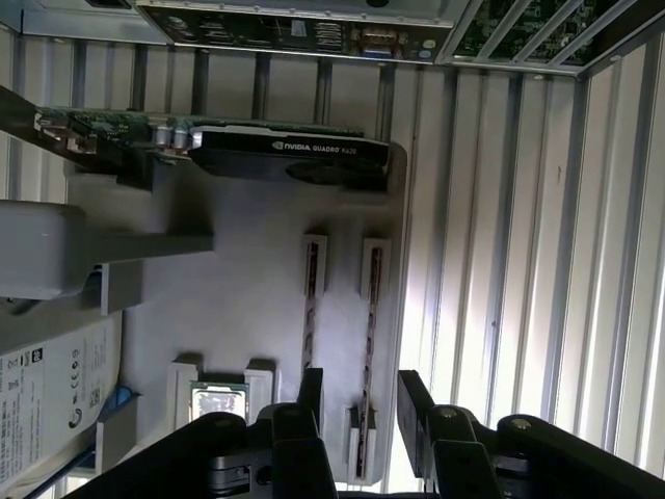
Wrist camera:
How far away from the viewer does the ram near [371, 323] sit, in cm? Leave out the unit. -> 25.4
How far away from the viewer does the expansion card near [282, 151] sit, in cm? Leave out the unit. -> 17.8
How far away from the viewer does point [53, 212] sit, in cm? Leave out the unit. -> 12.0
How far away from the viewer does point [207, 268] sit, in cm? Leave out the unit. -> 25.5
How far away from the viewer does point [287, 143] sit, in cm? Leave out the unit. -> 17.7
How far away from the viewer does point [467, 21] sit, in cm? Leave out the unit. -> 19.2
